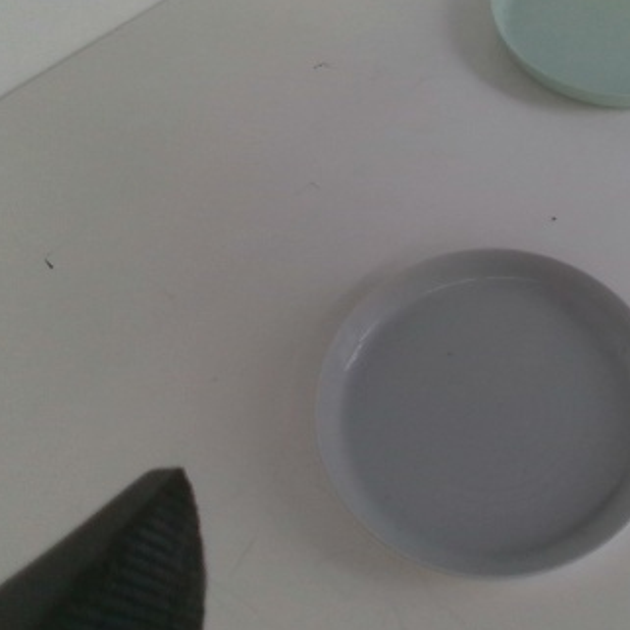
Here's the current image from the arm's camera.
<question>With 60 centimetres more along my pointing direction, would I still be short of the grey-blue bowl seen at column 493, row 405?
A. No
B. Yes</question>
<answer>A</answer>
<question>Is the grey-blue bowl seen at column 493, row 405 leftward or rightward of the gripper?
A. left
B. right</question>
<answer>B</answer>
